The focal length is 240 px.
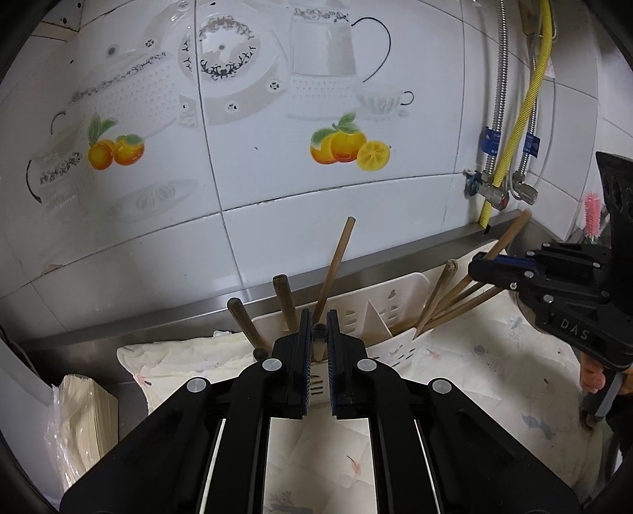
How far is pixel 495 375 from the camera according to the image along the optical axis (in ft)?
0.90

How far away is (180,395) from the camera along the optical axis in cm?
6.1

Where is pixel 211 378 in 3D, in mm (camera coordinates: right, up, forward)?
(-150, -172, 286)

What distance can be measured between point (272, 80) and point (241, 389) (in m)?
0.23

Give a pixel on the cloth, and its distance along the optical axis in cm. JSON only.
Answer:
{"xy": [190, 356], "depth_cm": 26.0}

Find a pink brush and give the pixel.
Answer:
(592, 214)

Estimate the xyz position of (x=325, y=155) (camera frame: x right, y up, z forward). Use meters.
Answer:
(0.006, 0.105, 0.240)

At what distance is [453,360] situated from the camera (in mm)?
311

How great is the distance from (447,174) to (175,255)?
0.38 metres

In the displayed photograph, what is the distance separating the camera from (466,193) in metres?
0.36

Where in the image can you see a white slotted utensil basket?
(380, 316)

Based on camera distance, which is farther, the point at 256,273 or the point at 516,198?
the point at 516,198

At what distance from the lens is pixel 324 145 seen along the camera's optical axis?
0.766 feet

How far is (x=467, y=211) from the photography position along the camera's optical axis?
0.39 m

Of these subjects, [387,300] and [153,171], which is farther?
[387,300]

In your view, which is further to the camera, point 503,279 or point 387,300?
point 387,300

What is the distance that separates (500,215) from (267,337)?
53.7 centimetres

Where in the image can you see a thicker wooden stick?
[514, 227]

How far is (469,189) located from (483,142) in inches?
3.42

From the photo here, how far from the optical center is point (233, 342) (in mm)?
274

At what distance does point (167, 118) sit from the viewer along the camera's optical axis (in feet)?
0.52
